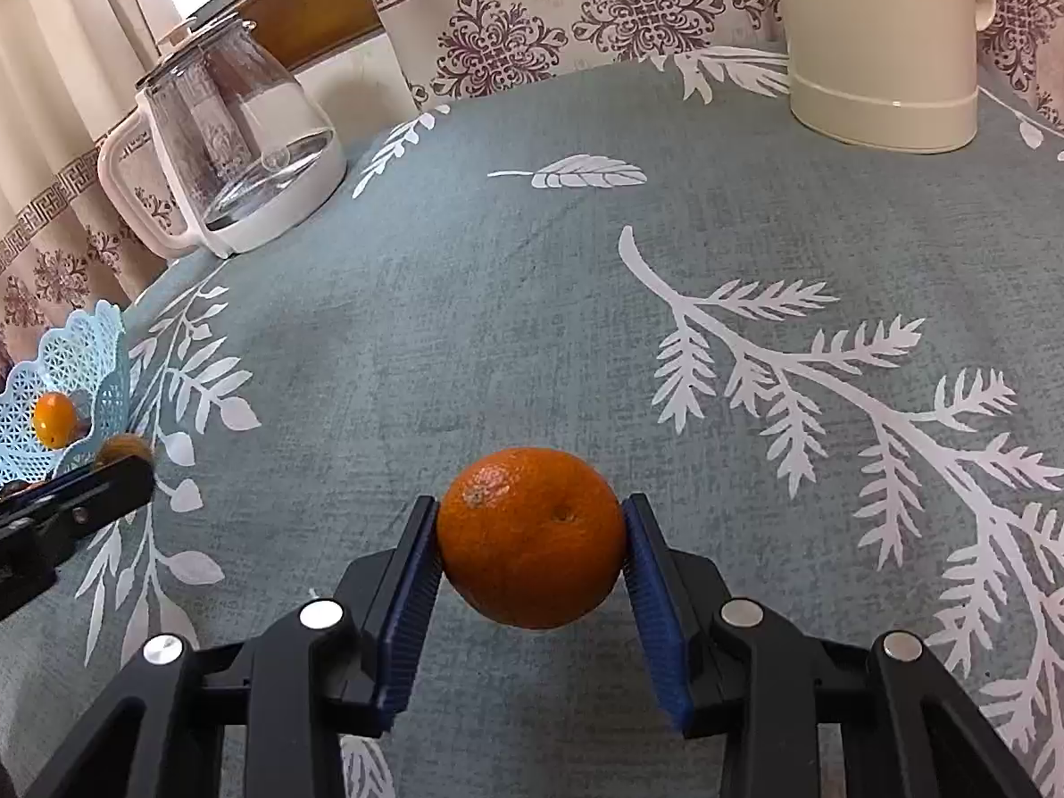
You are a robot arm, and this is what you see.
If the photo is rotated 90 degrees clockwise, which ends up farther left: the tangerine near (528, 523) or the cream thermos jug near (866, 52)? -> The tangerine.
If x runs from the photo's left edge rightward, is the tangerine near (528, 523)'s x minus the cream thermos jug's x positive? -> No.
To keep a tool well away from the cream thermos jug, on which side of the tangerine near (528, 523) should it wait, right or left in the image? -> Left.
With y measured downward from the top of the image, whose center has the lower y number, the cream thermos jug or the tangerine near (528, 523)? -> The cream thermos jug.
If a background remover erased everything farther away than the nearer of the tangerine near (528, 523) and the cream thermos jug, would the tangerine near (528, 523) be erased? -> No.
